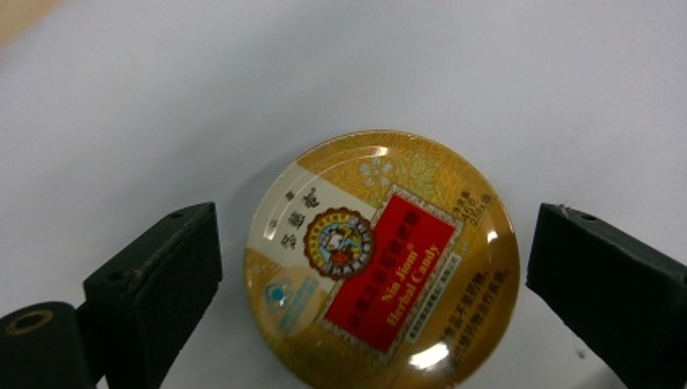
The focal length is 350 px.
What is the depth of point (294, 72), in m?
0.11
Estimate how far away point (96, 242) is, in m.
0.11
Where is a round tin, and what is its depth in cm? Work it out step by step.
Pixel: (383, 263)
Opposite edges: (245, 259), (517, 259)
Size in the image = 517 - 245 = 272 px
Physical size: about 6.7 cm
Distance = focal length * physical size / size in the image = 350 * 6.7 / 272 = 8.6 cm
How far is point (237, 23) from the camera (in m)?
0.12
